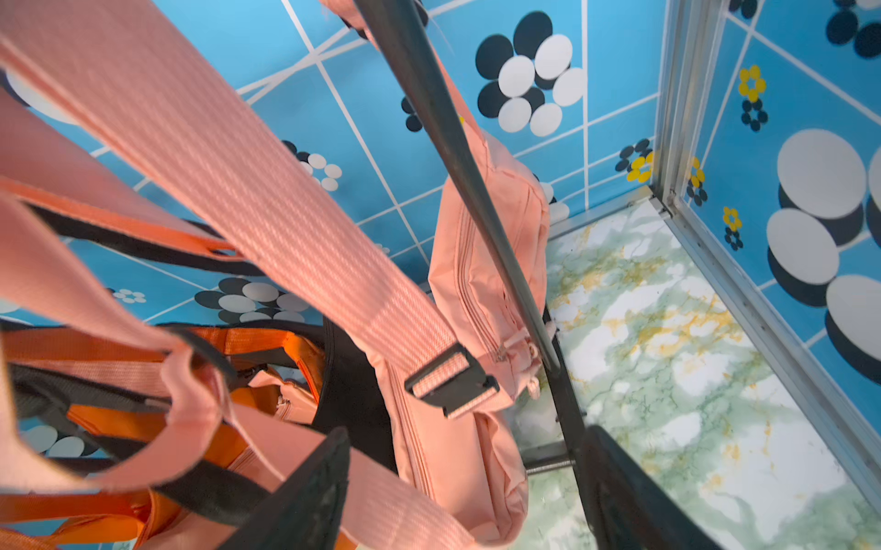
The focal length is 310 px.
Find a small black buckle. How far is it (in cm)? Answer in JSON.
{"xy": [460, 390], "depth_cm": 20.5}
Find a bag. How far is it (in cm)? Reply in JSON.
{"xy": [148, 98], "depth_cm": 8.5}
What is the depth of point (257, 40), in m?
0.29
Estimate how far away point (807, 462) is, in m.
0.29
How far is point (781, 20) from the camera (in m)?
0.26
